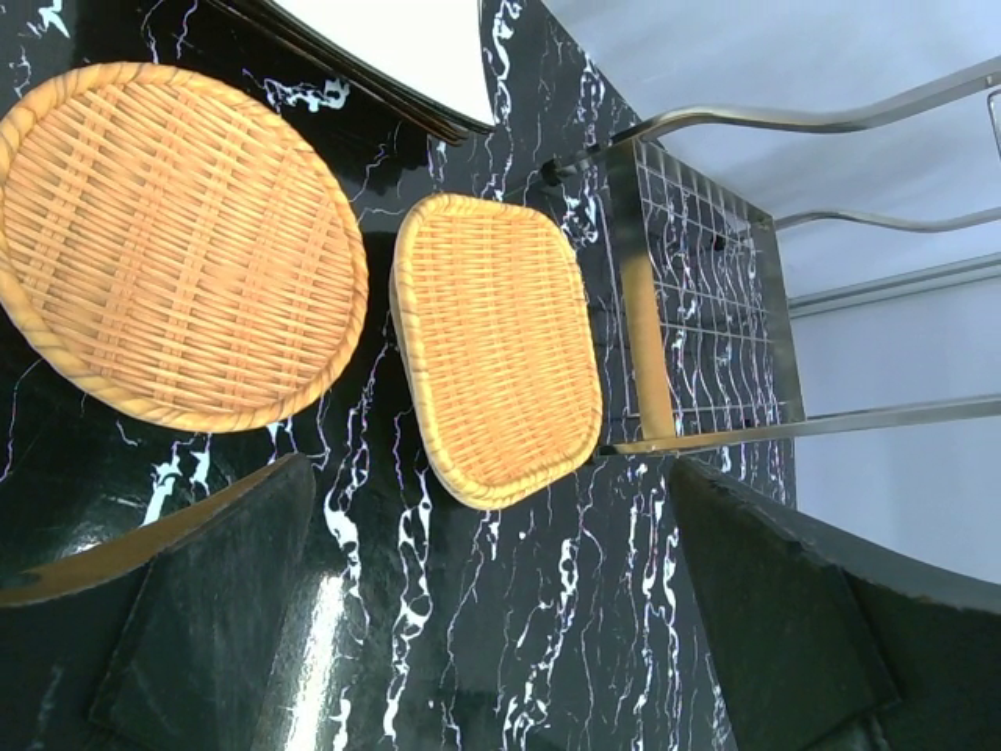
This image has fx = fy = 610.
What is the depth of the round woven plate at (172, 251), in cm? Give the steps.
Actual span ≈ 17.0 cm
Edge pixels: (184, 71), (184, 429)
Span in the image = 429 − 71 = 358 px
Distance = focal length × actual span / span in the image = 610 × 17.0 / 358 = 29.0 cm
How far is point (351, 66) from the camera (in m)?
0.34
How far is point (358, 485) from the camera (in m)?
0.36
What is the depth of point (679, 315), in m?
0.72
